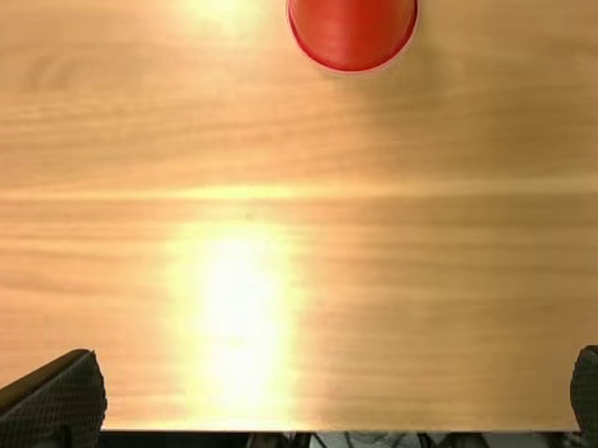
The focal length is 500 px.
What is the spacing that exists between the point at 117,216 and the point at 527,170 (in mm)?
302

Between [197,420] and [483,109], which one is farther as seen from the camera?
[197,420]

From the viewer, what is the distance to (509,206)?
34.8 centimetres

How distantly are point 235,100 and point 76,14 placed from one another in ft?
0.447

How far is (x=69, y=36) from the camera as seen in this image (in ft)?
1.232

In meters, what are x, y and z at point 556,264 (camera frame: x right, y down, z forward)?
(0.186, 0.030, 0.346)

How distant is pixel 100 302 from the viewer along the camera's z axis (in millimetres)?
381

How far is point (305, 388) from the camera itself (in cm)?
36.8

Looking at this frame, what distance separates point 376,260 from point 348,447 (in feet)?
0.461

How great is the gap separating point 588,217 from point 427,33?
177mm

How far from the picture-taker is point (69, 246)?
382mm

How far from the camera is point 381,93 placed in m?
0.354

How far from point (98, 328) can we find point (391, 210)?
23.5 cm

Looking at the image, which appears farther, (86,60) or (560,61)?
(86,60)

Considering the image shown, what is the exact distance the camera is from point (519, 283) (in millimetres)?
350

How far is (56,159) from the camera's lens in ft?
1.248

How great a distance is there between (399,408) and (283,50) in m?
0.275

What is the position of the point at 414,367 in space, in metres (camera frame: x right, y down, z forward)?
(0.084, 0.105, 0.360)

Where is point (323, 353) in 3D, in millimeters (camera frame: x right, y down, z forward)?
(18, 95, 366)

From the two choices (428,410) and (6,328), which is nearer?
(428,410)

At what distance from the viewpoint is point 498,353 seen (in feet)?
1.159
